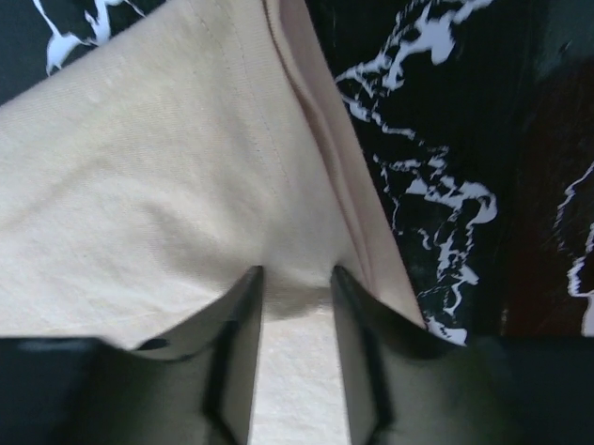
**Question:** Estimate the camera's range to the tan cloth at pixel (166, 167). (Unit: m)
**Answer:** 0.134 metres

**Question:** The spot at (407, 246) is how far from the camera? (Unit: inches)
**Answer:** 5.5 inches

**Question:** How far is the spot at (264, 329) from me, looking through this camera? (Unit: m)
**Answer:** 0.179 metres

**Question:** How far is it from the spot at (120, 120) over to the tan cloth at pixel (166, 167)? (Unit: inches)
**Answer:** 0.8 inches

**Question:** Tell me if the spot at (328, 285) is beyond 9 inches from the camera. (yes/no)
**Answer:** no

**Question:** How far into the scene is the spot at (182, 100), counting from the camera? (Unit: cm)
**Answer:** 11.9 centimetres

